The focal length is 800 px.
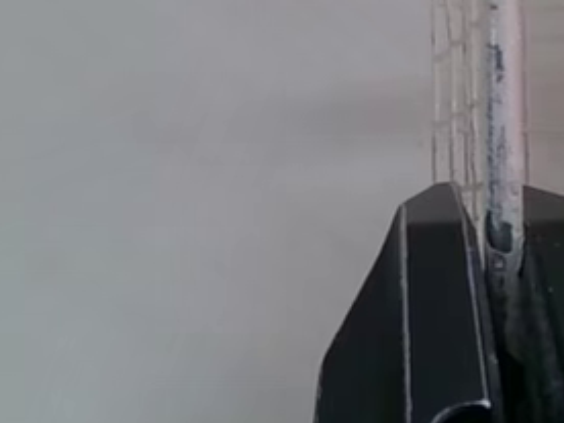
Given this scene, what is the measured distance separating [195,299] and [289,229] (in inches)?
0.99

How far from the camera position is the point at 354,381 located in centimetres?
6.5

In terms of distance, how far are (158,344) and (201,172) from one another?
3.8cm

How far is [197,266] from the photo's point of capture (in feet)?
0.592

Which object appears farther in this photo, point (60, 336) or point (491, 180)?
point (60, 336)

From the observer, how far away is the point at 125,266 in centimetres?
18.1

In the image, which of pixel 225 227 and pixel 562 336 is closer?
pixel 562 336

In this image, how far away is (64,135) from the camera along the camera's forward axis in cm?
18.3

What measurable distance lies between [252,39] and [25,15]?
0.049 metres

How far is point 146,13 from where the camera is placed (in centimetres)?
18.3

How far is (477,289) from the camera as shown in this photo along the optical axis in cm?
6.9

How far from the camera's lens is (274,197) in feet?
0.592

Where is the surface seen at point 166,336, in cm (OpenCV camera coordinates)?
(-2.4, 2.6, 18.0)

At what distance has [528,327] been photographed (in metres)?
0.068

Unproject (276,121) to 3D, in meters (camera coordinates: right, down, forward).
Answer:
(-0.001, -0.021, 0.181)

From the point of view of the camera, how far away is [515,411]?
6.7 cm

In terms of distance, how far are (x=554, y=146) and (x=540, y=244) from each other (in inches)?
4.64

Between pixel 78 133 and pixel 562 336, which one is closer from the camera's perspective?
pixel 562 336

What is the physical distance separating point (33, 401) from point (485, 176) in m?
0.134

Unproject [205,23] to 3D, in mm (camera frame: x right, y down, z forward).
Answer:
(-17, -43, 183)

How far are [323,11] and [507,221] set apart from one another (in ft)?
0.391
